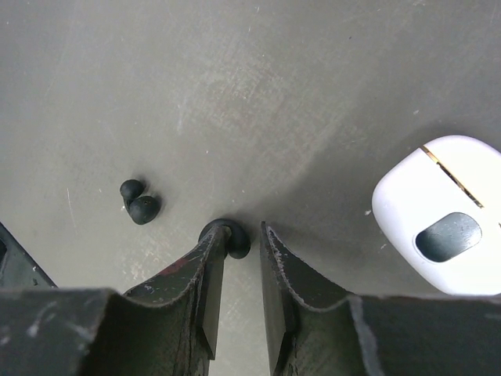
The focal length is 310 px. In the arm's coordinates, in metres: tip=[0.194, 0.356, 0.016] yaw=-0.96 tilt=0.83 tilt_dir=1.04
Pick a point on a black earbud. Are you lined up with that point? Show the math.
Black earbud: pixel (143, 209)
Going straight down, the gripper lands at: (247, 229)
Error right in the picture ≈ -0.057 m
Error up in the picture ≈ 0.007 m
Picture right, in the arm's axes = (cos(yaw), sin(yaw)) = (cos(-0.96), sin(-0.96)) = (0.574, -0.819)
Picture up, in the arm's axes = (-sin(yaw), cos(yaw)) = (0.819, 0.574)
Move = error right × picture right + error up × picture up = -0.057 × (0.574, -0.819) + 0.007 × (0.819, 0.574) = (-0.027, 0.051) m
Goal = tip + move = (0.194, 0.356) + (-0.027, 0.051) = (0.167, 0.407) m
Distance to move = √((-0.027)² + 0.051²) = 0.058 m
Lined up (within 0.02 m)? 0.058 ≥ 0.02, so no
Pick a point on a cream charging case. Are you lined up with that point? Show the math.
Cream charging case: pixel (437, 203)
Going straight down, the gripper lands at: (247, 229)
Error right in the picture ≈ 0.078 m
Error up in the picture ≈ 0.023 m
Picture right, in the arm's axes = (cos(yaw), sin(yaw)) = (cos(-0.96), sin(-0.96)) = (0.574, -0.819)
Picture up, in the arm's axes = (-sin(yaw), cos(yaw)) = (0.819, 0.574)
Move = error right × picture right + error up × picture up = 0.078 × (0.574, -0.819) + 0.023 × (0.819, 0.574) = (0.064, -0.051) m
Goal = tip + move = (0.194, 0.356) + (0.064, -0.051) = (0.258, 0.305) m
Distance to move = √(0.064² + (-0.051)²) = 0.082 m
Lined up (within 0.02 m)? 0.082 ≥ 0.02, so no
